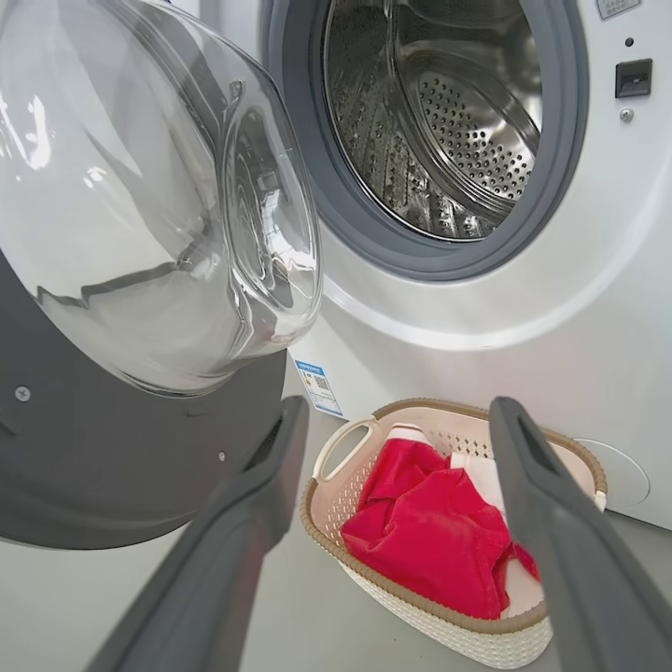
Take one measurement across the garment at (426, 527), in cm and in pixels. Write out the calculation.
Physical span ≈ 19.2 cm
Opposite edges: (367, 478), (508, 596)
Span in the image = √((508 − 367)² + (596 − 478)²) = 184 px
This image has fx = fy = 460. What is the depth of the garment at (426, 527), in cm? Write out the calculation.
Depth = focal length × physical span ÷ span in the image = 460 × 19.2 ÷ 184 = 48.0 cm
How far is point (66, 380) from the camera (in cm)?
23.8
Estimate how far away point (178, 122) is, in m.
0.283
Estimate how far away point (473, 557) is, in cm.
44.1
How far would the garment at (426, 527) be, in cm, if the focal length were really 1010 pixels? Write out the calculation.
Depth = focal length × physical span ÷ span in the image = 1010 × 19.2 ÷ 184 = 105.4 cm
